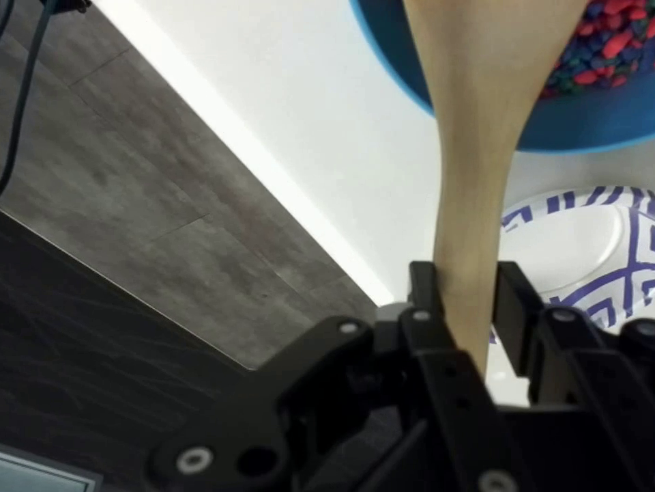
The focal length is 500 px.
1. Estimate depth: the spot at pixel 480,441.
0.074 m
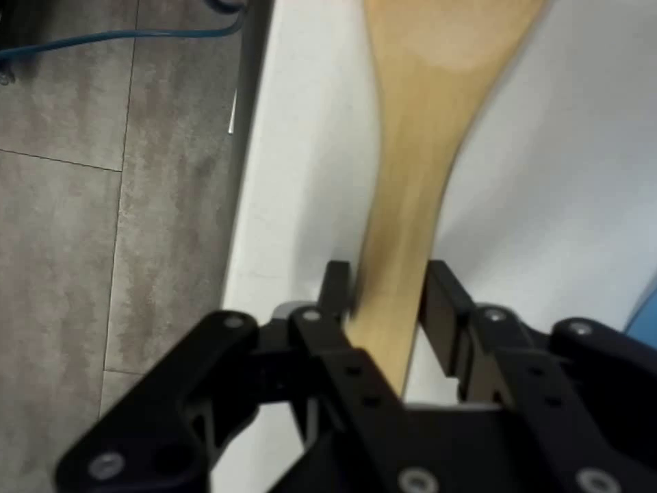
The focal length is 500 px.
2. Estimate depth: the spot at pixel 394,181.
0.157 m
